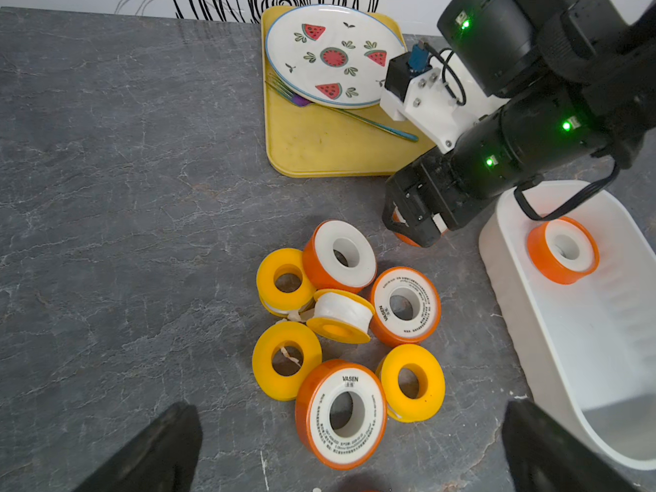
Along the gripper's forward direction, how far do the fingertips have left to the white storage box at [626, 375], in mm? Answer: Projected onto the approach axis, the distance from the fingertips to the white storage box at [626, 375] comes to 180 mm.
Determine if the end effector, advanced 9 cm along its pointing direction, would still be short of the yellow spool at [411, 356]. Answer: yes
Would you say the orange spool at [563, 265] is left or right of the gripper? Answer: Relative to the end effector, the orange spool at [563, 265] falls on the right.
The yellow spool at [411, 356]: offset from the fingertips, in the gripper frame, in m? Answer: The hand-frame displacement from the fingertips to the yellow spool at [411, 356] is 0.055 m right, 0.145 m down and 0.156 m forward.
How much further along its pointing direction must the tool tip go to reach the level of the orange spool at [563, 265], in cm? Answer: The along-axis distance from the fingertips to the orange spool at [563, 265] works out to 24.3 cm.
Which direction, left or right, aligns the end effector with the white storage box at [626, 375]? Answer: In this image, the white storage box at [626, 375] sits on the gripper's right.
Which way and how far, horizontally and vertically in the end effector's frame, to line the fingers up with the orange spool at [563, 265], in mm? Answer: The sideways and vertical offset from the gripper's axis to the orange spool at [563, 265] is 233 mm right and 111 mm down.
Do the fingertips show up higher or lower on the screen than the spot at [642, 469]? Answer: The fingertips are higher in the photo.
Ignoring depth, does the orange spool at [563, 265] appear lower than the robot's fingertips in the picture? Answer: No.
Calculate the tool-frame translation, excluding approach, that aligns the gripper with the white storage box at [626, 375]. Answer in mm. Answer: To center the white storage box at [626, 375] on the tool axis, the gripper moves 288 mm right and 197 mm down.
